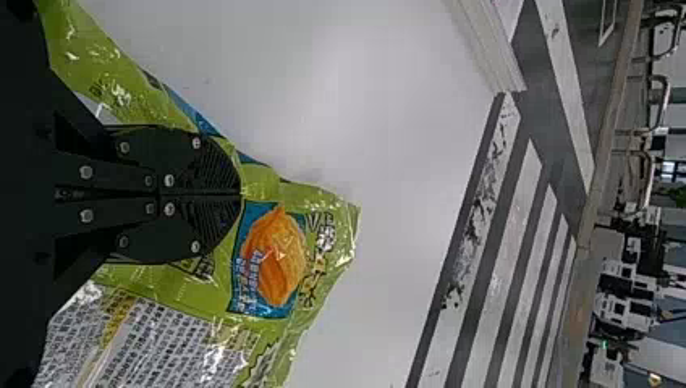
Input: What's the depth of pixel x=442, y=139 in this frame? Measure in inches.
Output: 17.0 in
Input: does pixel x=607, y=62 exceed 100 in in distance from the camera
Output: Yes
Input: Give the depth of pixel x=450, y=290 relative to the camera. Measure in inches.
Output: 89.3 in
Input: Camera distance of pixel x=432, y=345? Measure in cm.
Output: 218.2 cm
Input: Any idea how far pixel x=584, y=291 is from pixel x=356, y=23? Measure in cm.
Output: 726.2 cm
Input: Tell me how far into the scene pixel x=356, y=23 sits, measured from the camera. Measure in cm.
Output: 30.0 cm
